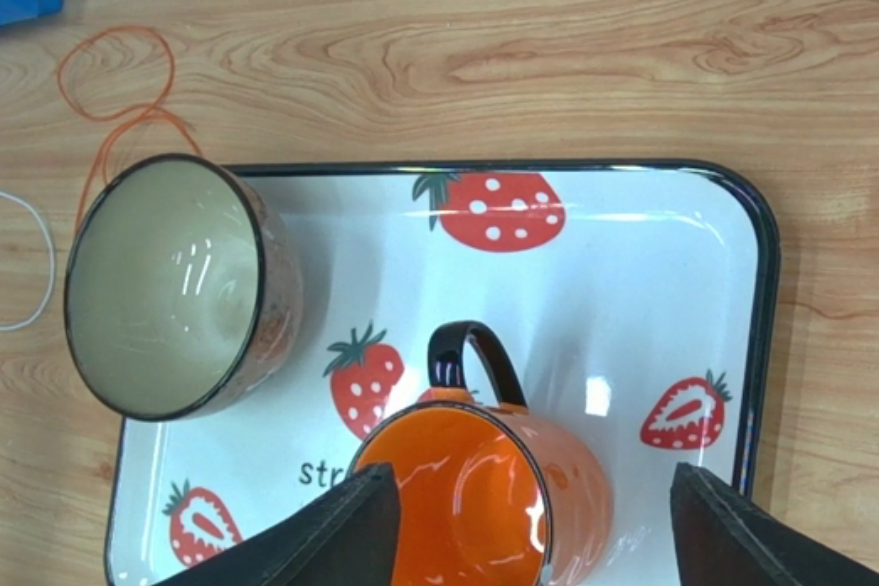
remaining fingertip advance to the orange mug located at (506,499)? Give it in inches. About 3.8 inches along the axis.
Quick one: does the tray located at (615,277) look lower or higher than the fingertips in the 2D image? The tray located at (615,277) is higher in the 2D image.
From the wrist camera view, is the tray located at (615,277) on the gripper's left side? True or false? False.
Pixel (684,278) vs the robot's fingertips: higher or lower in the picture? Pixel (684,278) is higher in the picture.
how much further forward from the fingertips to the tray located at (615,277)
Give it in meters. 0.170 meters more.
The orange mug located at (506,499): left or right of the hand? I'm going with left.
